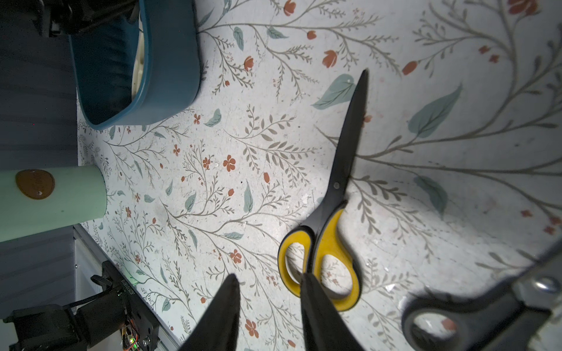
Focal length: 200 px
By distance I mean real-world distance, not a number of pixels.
[request] distance the spot at (241,19) and the spot at (77,120)
No need to be exact. Say it as you would aloud.
[reply] Forty-six centimetres
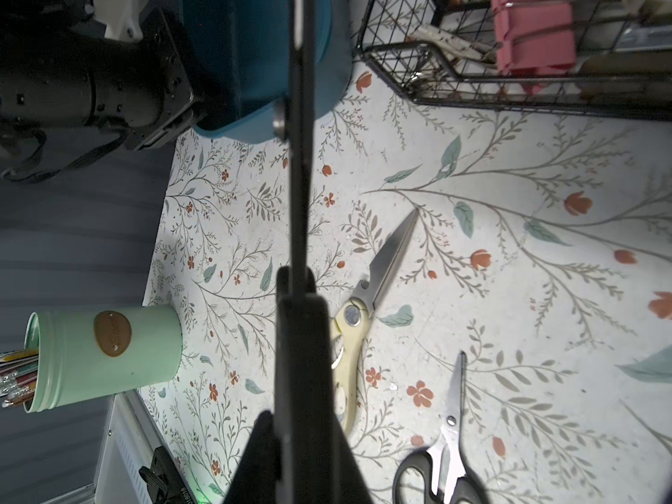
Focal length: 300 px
[request] distance the spot at (123,175) and the spot at (79,298)
No need to be exact. Say it as you would aloud.
[reply] Twenty centimetres
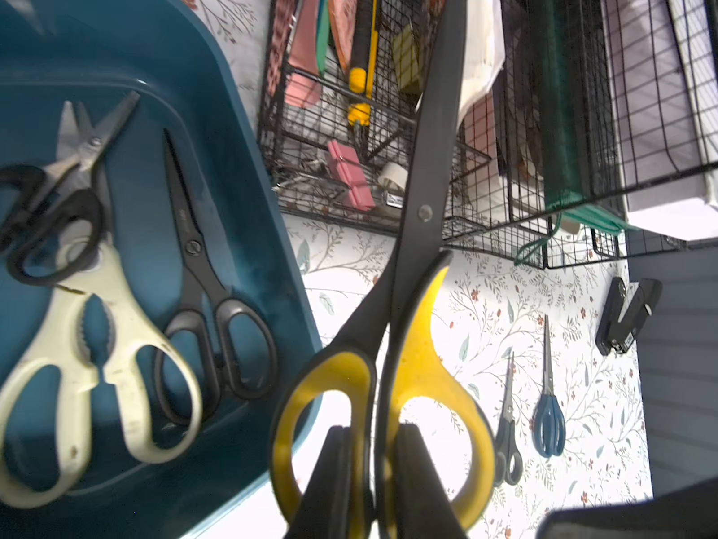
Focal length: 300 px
[request] distance the spot at (100,270) and the spot at (700,24)
No need to be exact. Say it as you would aloud.
[reply] Forty centimetres
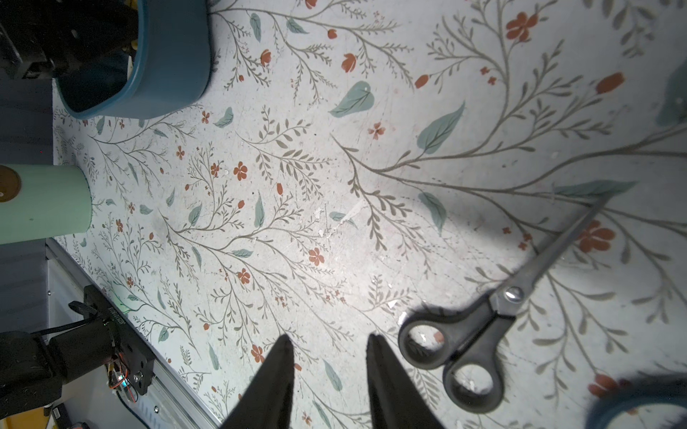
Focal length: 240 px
[request] distance the spot at (568,46) and the spot at (600,331)
No need to be exact. Say it as you would aloud.
[reply] Fourteen centimetres
